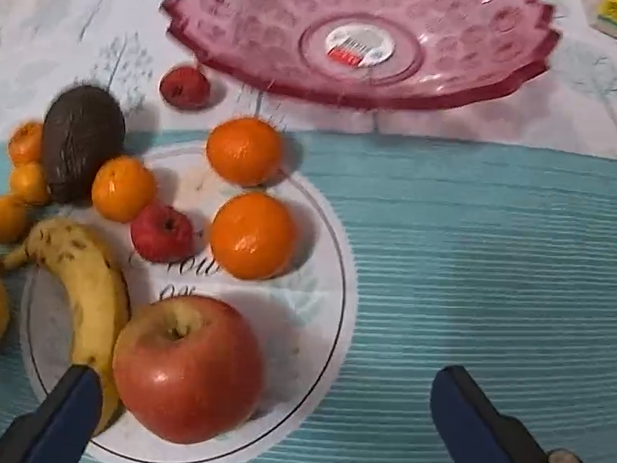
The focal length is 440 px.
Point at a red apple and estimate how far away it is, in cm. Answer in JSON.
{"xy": [158, 233], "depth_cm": 22.8}
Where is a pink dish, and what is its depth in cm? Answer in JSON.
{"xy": [370, 9], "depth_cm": 33.5}
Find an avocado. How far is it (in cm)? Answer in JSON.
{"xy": [83, 129], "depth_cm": 24.9}
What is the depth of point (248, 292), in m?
0.24
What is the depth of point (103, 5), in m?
0.40
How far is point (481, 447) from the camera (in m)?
0.08
